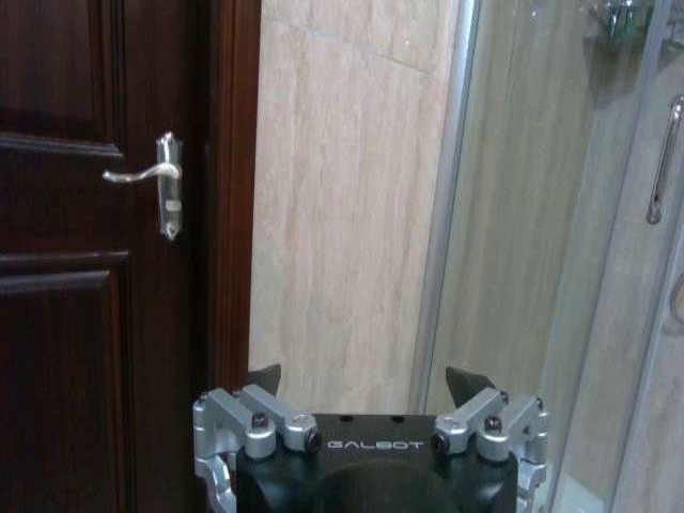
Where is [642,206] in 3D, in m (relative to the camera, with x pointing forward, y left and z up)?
(0.574, -0.484, 0.064)

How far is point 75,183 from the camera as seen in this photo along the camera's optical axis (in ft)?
1.799

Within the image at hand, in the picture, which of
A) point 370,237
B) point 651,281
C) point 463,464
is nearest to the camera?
point 463,464

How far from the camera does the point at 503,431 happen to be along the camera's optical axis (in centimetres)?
12.6

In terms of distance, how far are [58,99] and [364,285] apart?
1.938 feet

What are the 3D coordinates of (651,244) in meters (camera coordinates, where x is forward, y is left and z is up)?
(0.570, -0.496, 0.018)

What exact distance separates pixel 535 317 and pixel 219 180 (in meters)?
0.635

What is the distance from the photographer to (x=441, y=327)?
0.881 m

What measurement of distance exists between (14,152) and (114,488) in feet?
1.576

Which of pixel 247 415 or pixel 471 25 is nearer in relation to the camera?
pixel 247 415

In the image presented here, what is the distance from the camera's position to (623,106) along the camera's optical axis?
0.590m

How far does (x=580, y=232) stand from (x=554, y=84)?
222mm

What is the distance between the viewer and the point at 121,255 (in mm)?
600

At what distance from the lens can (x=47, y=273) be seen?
1.806ft

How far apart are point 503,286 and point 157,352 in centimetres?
71.4

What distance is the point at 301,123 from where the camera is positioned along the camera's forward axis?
25.33 inches

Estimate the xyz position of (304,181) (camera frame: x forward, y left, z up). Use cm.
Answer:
(66.4, 8.5, 11.1)

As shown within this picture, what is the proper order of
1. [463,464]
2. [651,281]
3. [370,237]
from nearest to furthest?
[463,464]
[651,281]
[370,237]

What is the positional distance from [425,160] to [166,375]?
66.1 centimetres

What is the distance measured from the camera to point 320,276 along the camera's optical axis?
2.363 ft

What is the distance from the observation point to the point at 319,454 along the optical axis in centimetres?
12.6

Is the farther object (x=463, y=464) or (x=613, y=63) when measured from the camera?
(x=613, y=63)

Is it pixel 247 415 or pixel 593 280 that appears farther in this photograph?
pixel 593 280
